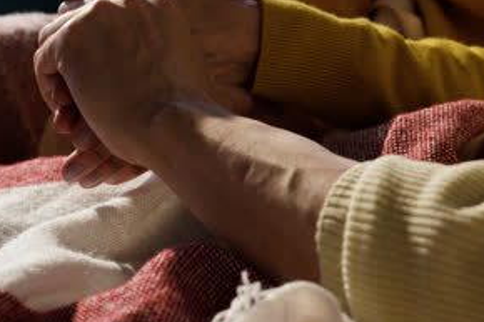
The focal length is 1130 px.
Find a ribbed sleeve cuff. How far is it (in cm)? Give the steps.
Pixel: (336, 231)
Edges: (344, 309), (347, 171)
Size in the image = √((347 - 344)² + (309 - 171)²) = 138 px
Real size ≈ 10.0 cm
Depth = focal length · real size / size in the image = 1130 · 10.0 / 138 = 81.9 cm
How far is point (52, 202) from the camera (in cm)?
101.6
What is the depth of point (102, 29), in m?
1.040
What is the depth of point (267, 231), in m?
0.866
